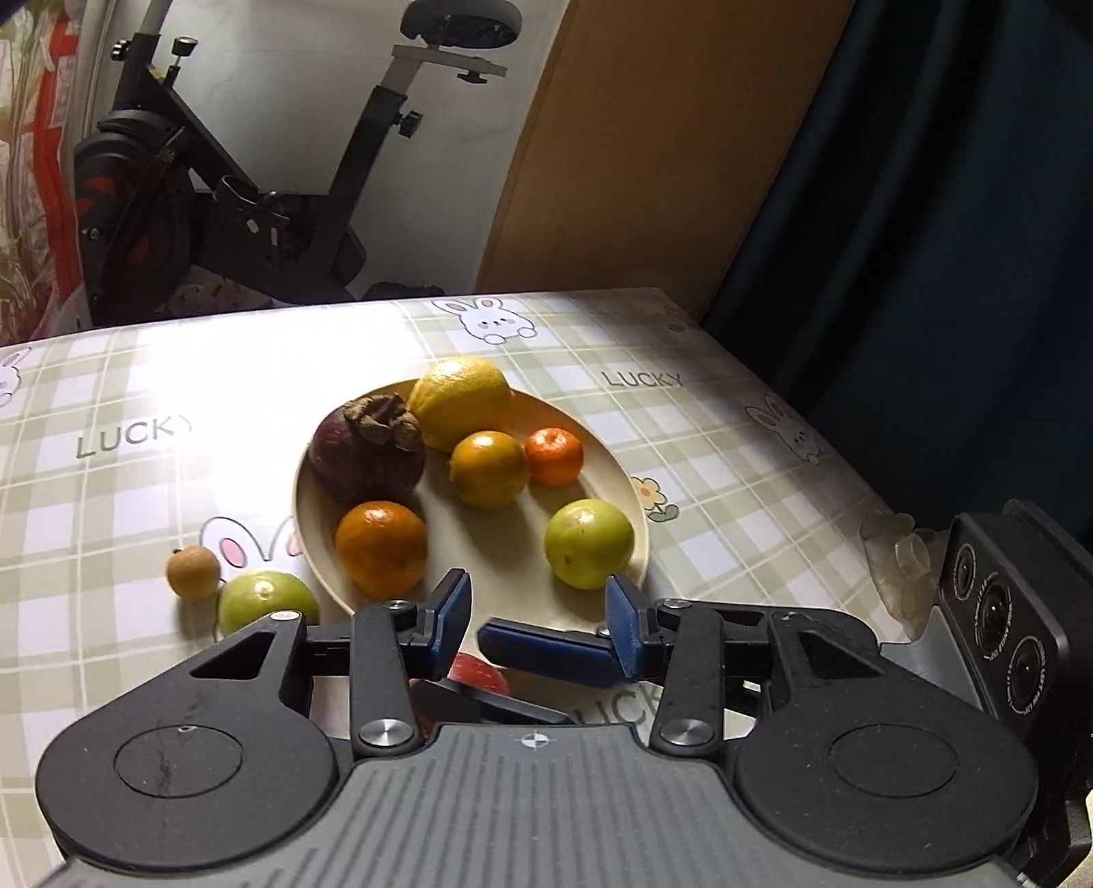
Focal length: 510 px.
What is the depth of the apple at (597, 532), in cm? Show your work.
Real size: about 4.7 cm
Endpoints: (554, 573), (621, 511)
Size in pixels = sqrt((621 - 554)^2 + (573 - 511)^2) = 91 px
Distance = focal length * real size / size in pixels = 510 * 4.7 / 91 = 26.3 cm
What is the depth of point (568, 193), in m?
0.559
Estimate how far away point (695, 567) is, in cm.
31.3
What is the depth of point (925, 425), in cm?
42.2
